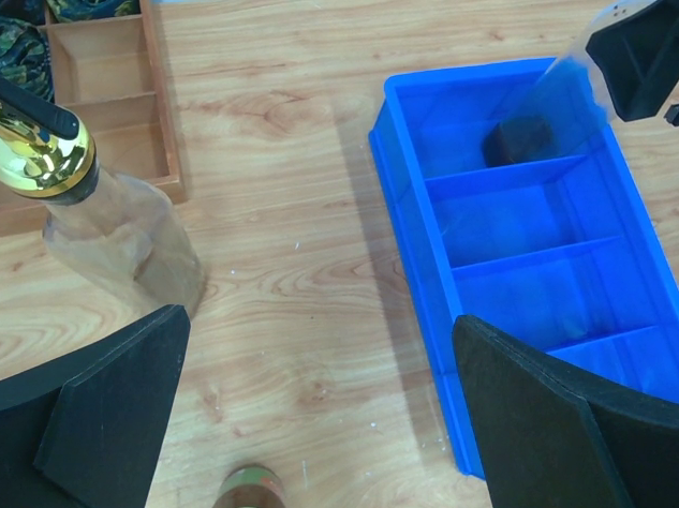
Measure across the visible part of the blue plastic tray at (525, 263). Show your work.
Real size ≈ 20.8 cm
Opposite edges: (409, 285), (649, 221)
Size in the image = √((649 - 409)² + (285 - 221)²) = 248 px
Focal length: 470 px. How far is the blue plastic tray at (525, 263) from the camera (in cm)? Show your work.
Distance = focal length · real size / size in the image = 470 · 20.8 / 248 = 39.4 cm
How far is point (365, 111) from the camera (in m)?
0.48
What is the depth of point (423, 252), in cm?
38.9
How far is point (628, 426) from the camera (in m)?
0.06
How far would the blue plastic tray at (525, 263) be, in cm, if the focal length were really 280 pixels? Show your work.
Distance = focal length · real size / size in the image = 280 · 20.8 / 248 = 23.5 cm
